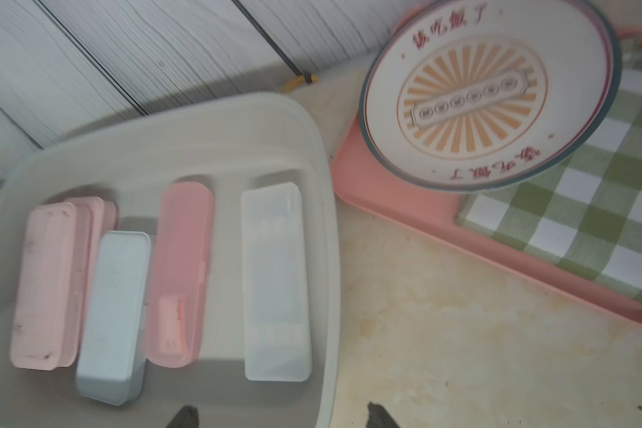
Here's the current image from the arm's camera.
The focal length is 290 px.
The side-to-side move that centers the gripper on the round plate @ (476,93) is 0.190m to the right.
The side-to-side move that centers the gripper on the pink tray @ (391,193) is 0.113m to the right.
The side-to-side move that centers the gripper on the green checked cloth @ (618,203) is 0.268m to the right.
The gripper's remaining advance to be level with the green checked cloth @ (618,203) is 0.163m.
